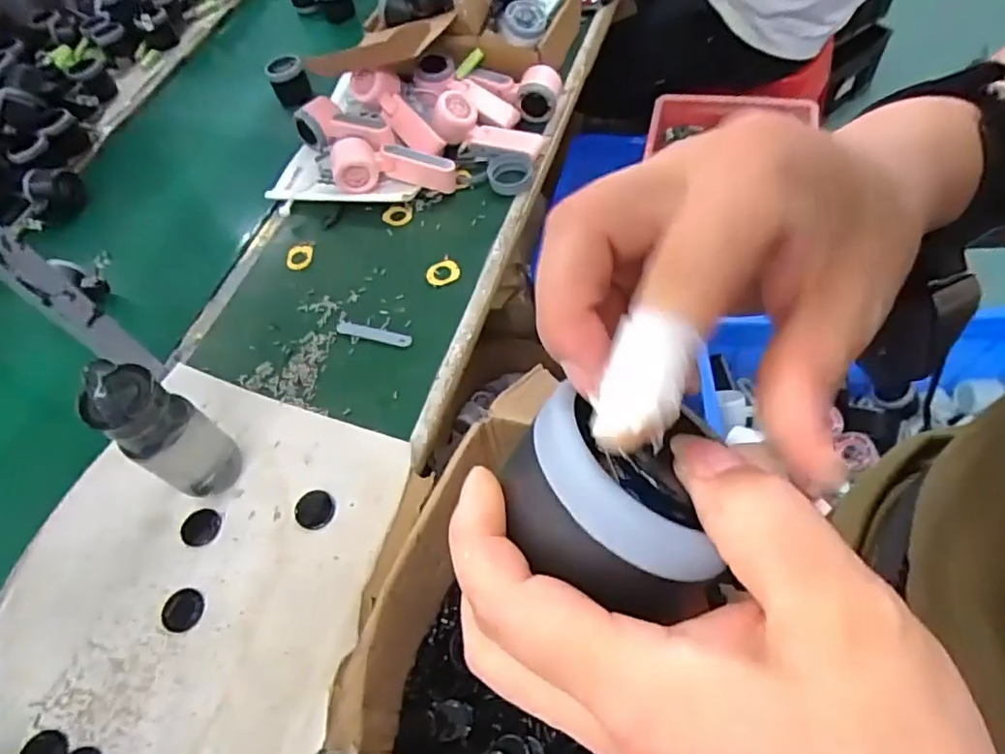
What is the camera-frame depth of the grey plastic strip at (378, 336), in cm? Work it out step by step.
Opposite edges: (336, 326), (412, 343)
True size parallel to the image plane: about 9.1 cm
Size in pixels = sqrt((412 - 336)^2 + (343 - 326)^2) = 78 px
Focal length: about 610 px
Distance = focal length * true size / size in pixels = 610 * 9.1 / 78 = 71.2 cm
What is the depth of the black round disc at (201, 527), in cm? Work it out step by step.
Opposite edges: (180, 528), (220, 527)
True size parallel to the image plane: about 4.0 cm
Size in pixels = sqrt((220 - 180)^2 + (528 - 527)^2) = 40 px
Distance = focal length * true size / size in pixels = 610 * 4.0 / 40 = 61.0 cm
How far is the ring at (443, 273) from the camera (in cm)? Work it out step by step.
Opposite edges: (426, 280), (459, 267)
True size parallel to the image plane: about 4.4 cm
Size in pixels = sqrt((459 - 426)^2 + (280 - 267)^2) = 35 px
Distance = focal length * true size / size in pixels = 610 * 4.4 / 35 = 76.7 cm
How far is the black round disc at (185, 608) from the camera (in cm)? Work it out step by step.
Opposite edges: (182, 588), (182, 632)
True size parallel to the image plane: about 4.0 cm
Size in pixels = 632 - 588 = 44 px
Distance = focal length * true size / size in pixels = 610 * 4.0 / 44 = 55.5 cm
